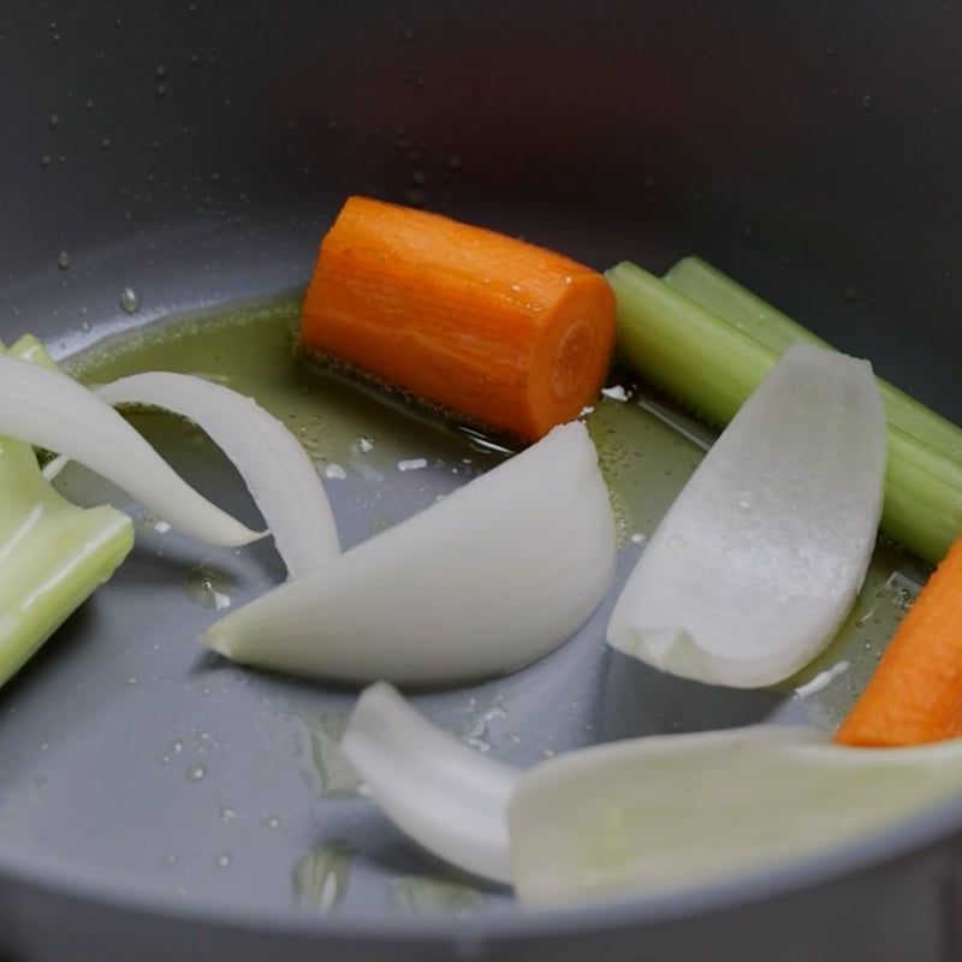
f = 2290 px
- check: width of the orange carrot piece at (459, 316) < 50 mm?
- yes
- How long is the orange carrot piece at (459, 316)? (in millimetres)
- 52 mm
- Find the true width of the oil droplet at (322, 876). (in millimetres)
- 8 mm
